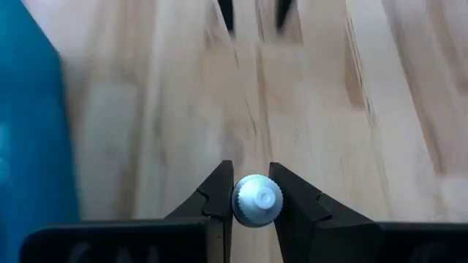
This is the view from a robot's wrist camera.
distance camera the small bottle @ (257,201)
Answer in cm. 7.7
